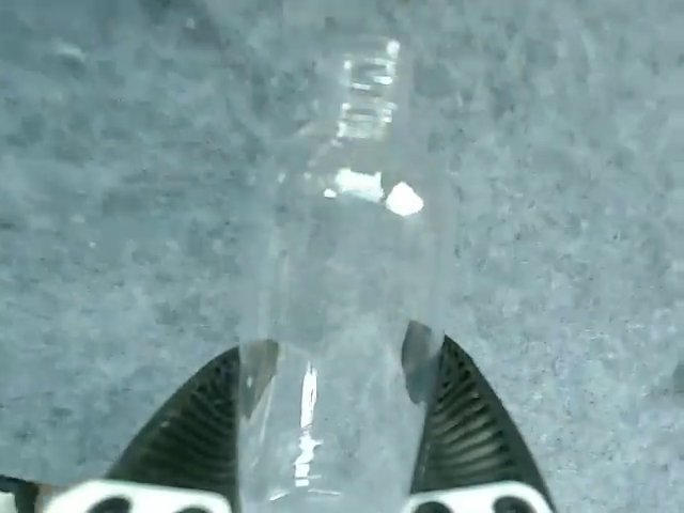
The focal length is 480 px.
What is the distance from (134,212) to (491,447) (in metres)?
0.12

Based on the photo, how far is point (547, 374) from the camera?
0.18 metres

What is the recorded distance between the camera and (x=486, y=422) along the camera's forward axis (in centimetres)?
9.2

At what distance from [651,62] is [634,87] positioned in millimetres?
10

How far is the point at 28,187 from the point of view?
0.463 feet

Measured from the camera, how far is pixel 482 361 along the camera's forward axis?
0.18 metres

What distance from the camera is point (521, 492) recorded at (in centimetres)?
7.6

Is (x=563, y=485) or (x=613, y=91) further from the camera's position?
(x=563, y=485)

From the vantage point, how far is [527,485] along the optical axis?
79 millimetres

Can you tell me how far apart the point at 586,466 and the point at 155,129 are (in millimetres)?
203

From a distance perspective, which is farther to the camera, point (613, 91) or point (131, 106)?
point (613, 91)

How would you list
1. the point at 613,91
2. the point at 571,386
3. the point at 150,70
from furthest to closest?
the point at 571,386, the point at 613,91, the point at 150,70

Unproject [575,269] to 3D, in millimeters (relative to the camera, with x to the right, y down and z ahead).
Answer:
(82, 5, 178)

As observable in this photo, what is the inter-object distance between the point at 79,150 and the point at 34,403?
0.266 feet

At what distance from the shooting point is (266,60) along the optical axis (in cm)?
14.6

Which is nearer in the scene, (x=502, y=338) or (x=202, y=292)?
(x=202, y=292)

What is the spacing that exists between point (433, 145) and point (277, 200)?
0.05 meters

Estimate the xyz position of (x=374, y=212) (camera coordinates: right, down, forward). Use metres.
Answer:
(0.006, -0.014, 0.146)

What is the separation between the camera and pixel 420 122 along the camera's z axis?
6.14 inches

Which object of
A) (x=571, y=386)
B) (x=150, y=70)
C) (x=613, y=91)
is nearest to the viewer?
(x=150, y=70)

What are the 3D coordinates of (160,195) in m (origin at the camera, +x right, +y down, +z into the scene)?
(-0.059, -0.019, 0.148)

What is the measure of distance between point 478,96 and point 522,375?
0.10 m

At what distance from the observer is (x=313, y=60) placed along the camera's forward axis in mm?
148
